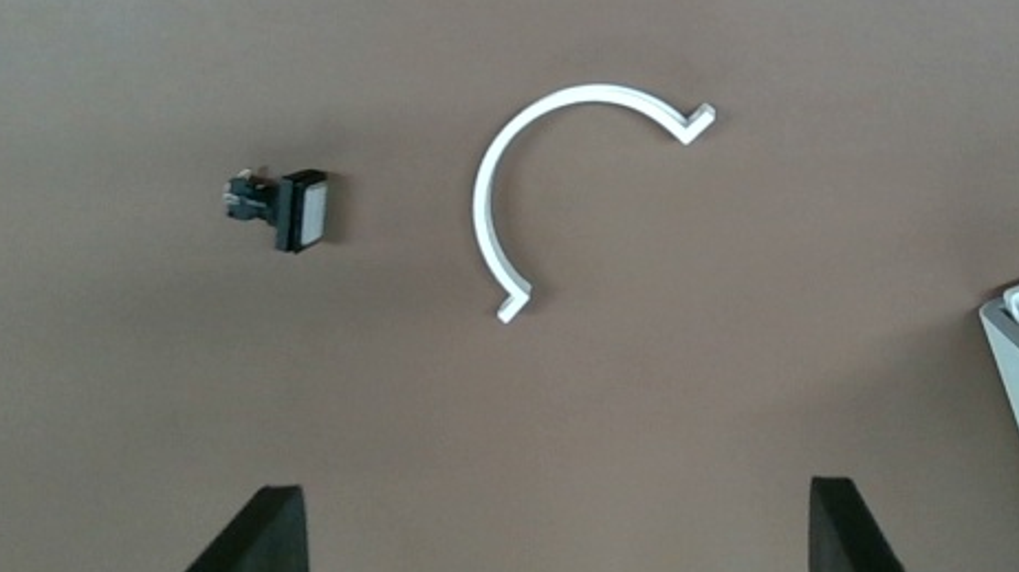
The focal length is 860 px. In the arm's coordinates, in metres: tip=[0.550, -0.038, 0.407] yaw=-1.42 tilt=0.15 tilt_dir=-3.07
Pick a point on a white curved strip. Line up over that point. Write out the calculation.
White curved strip: at (685, 128)
Going straight down, the gripper lands at: (607, 125)
Gap right in the image ~ 0.051 m
Gap up in the image ~ 0.000 m
Image right, in the arm's axes = (cos(yaw), sin(yaw)) = (cos(-1.42), sin(-1.42)) = (0.150, -0.989)
Image up, in the arm's axes = (-sin(yaw), cos(yaw)) = (0.989, 0.150)
Move = gap right * image right + gap up * image up = 0.051 * (0.150, -0.989) + 0.000 * (0.989, 0.150) = (0.008, -0.050) m
Target = tip + move = (0.550, -0.038) + (0.008, -0.050) = (0.558, -0.088) m
Length of the move = sqrt(0.008**2 + (-0.050)**2) = 0.051 m
Lined up already (within 0.02 m)? 0.051 >= 0.02, so no
